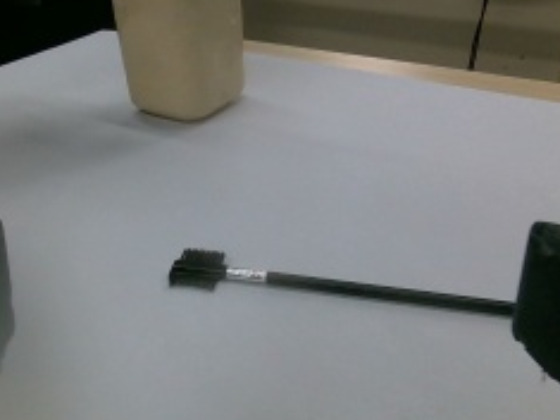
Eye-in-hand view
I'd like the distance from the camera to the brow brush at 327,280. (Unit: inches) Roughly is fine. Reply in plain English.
The distance from the camera to the brow brush at 327,280 is 10 inches.
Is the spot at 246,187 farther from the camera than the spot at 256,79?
No
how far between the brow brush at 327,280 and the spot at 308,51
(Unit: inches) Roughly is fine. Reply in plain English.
The distance separating the brow brush at 327,280 and the spot at 308,51 is roughly 17 inches.
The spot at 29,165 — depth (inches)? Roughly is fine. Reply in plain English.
The camera sees the spot at 29,165 at a depth of 14 inches.
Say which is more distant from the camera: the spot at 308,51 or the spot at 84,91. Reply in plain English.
Depth comparison of the spot at 308,51 and the spot at 84,91: the farther is the spot at 308,51.
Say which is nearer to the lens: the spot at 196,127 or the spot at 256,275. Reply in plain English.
Between the spot at 196,127 and the spot at 256,275, the one closer to the camera is the spot at 256,275.
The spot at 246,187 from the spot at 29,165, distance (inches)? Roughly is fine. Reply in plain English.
The spot at 29,165 lies at a distance from the spot at 246,187 of about 7 inches.
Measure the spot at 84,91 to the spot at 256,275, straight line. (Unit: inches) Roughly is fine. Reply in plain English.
A straight line from the spot at 84,91 to the spot at 256,275 would be 13 inches long.
